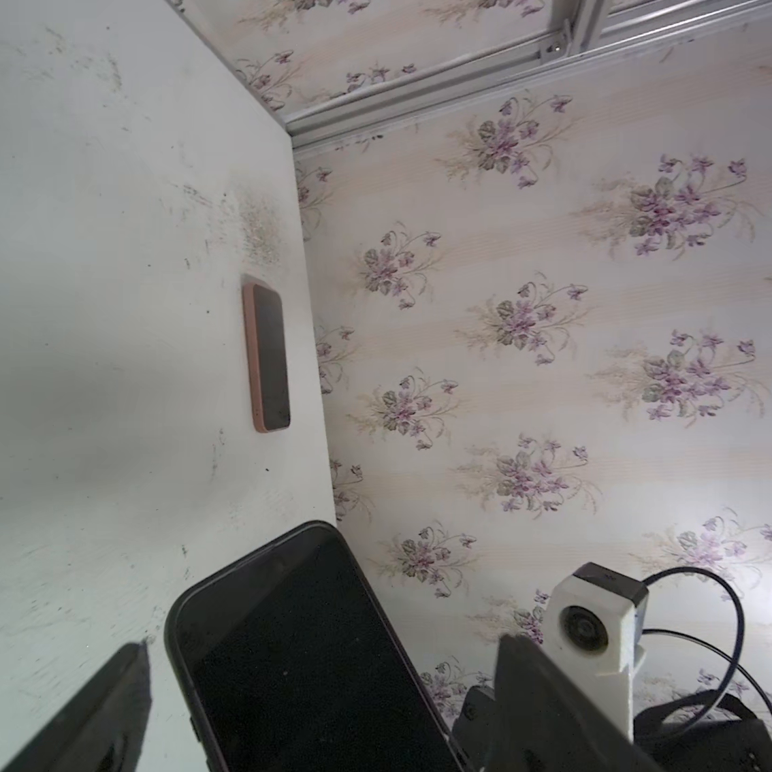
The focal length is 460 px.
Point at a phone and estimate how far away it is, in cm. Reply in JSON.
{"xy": [316, 721], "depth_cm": 15.0}
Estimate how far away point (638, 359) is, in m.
0.635
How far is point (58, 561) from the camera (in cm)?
25.4
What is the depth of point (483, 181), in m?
0.662
